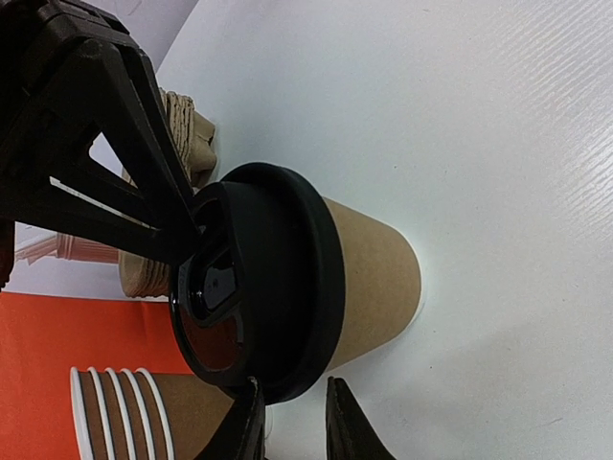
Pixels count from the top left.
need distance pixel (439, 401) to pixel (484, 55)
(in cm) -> Approximately 18.1 centimeters.
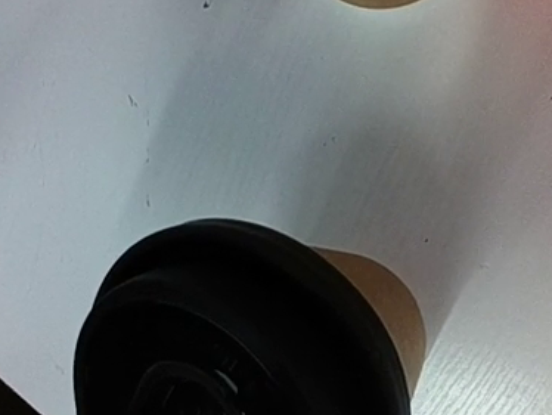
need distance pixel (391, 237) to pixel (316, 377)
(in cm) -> Approximately 10.7 centimeters.
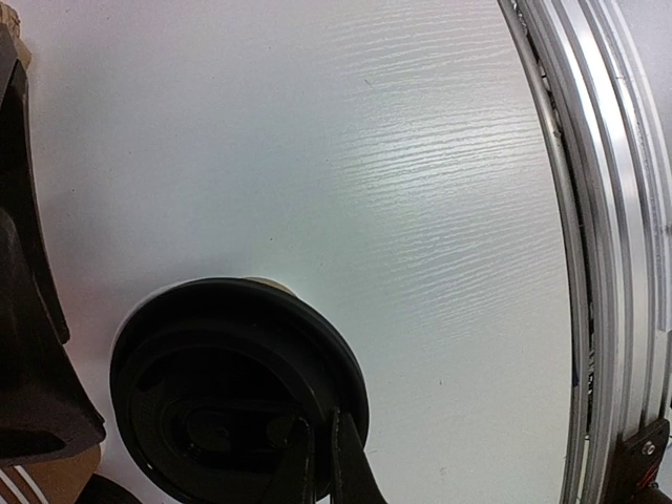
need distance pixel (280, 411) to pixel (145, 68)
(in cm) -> Approximately 21.6 centimeters.
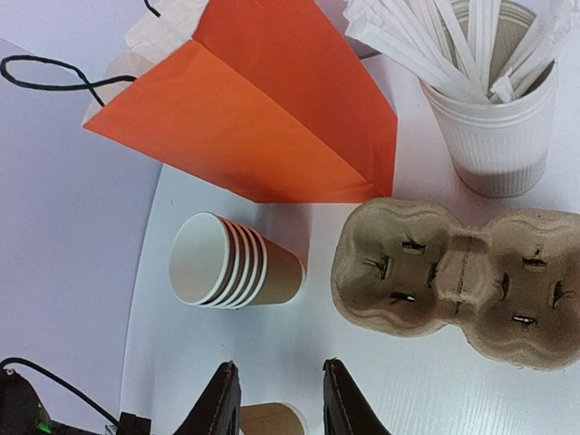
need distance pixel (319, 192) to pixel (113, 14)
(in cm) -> Approximately 48.8 centimeters.
